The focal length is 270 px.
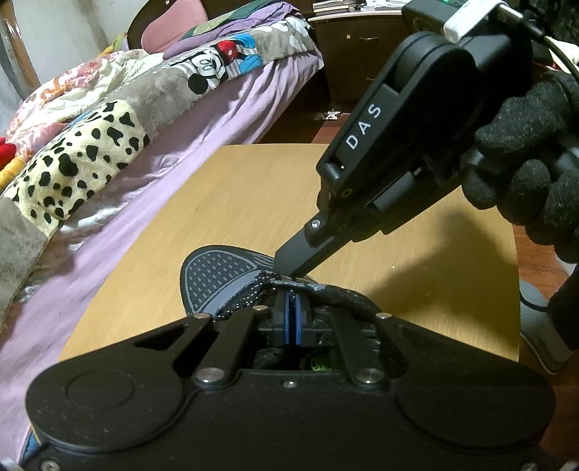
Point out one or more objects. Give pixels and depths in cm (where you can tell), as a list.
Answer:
- dark shoe (217, 272): 21.1 cm
- wooden table (231, 203): 37.5 cm
- speckled lace (252, 293)

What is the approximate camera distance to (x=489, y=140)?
2.86 inches

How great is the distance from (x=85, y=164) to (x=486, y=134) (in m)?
0.518

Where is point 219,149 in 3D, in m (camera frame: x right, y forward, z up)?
(-0.143, 0.511, 0.168)

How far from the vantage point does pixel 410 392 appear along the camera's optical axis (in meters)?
0.050

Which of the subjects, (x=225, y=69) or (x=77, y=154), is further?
(x=225, y=69)

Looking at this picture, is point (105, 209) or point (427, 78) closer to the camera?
point (427, 78)

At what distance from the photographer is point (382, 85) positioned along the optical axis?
82 millimetres

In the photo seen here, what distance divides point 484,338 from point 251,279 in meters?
0.197

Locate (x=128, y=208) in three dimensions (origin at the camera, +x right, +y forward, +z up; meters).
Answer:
(-0.303, 0.440, 0.048)

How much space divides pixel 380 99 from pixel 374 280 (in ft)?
0.610

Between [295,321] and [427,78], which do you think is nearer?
[427,78]

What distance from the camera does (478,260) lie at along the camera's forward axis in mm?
218

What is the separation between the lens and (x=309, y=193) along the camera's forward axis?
0.348 m

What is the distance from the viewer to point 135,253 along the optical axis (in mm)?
357

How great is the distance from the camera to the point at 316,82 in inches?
43.08

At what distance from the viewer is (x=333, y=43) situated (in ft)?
3.061

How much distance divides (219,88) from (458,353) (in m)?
0.746
